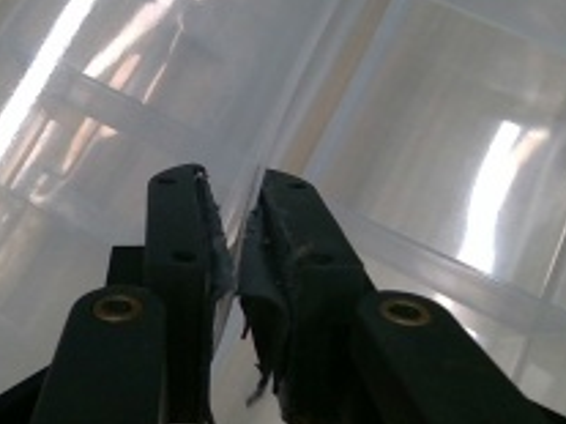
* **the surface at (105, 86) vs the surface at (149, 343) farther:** The surface at (105, 86).
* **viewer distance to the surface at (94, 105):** 0.278 m.
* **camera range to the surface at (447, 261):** 0.282 m.
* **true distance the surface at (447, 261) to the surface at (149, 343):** 0.233 m.
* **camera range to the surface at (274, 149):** 0.287 m.
